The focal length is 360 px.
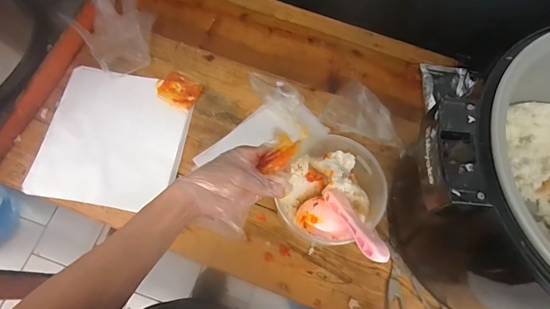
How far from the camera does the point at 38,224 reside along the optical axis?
1374 millimetres

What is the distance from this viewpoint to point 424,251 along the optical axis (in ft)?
2.042

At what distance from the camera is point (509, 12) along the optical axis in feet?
2.295

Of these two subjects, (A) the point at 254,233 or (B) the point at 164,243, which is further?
(A) the point at 254,233

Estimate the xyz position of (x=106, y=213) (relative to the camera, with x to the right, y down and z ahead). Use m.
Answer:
(-0.318, 0.111, 0.676)

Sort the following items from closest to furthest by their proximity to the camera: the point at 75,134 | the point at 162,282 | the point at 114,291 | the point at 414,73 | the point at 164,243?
the point at 114,291
the point at 164,243
the point at 75,134
the point at 414,73
the point at 162,282

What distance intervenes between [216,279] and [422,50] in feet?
3.302

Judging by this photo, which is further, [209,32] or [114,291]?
[209,32]

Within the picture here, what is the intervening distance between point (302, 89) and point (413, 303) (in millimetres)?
454

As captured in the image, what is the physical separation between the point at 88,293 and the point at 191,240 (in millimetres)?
277

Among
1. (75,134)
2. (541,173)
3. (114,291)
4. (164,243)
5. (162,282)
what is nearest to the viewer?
(114,291)

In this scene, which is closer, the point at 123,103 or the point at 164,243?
the point at 164,243

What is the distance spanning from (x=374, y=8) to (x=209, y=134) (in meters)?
0.452

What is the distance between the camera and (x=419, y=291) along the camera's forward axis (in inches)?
24.20

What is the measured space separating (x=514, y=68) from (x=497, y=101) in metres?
0.053

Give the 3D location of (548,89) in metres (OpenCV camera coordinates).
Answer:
(0.525, -0.125, 0.687)

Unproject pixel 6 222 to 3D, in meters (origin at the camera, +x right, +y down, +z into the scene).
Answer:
(-0.985, 0.249, 1.315)

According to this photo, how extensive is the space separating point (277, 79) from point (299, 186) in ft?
0.893

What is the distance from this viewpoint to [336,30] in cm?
80.5

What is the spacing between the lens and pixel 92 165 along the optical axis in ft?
2.257

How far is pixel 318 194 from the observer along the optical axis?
2.056ft

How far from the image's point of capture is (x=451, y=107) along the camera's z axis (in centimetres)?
39.4

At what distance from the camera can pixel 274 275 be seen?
0.625m
